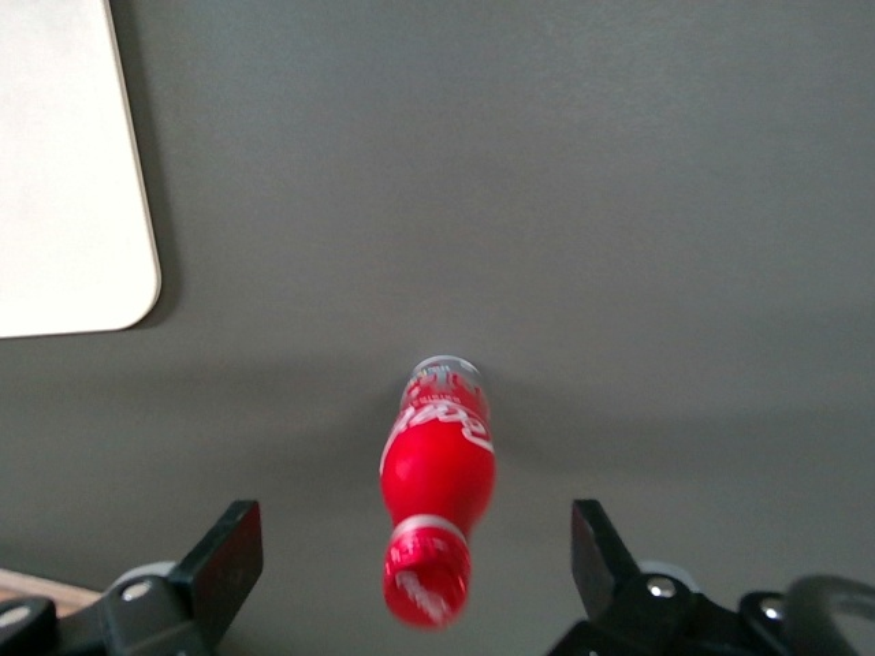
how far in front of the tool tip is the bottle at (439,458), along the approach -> 38 mm
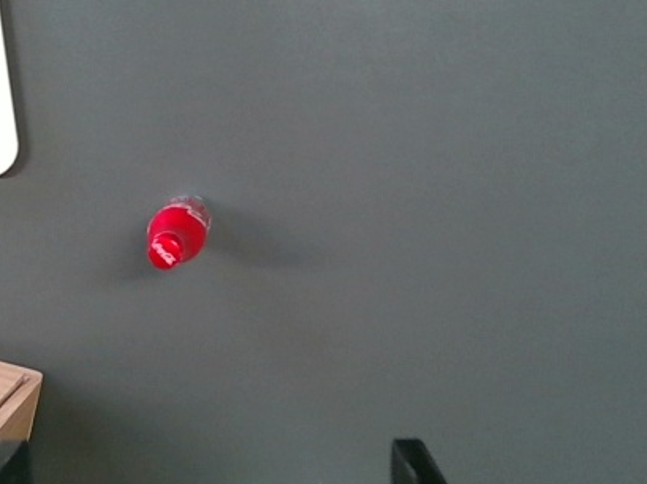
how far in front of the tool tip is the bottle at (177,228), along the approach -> 390 mm
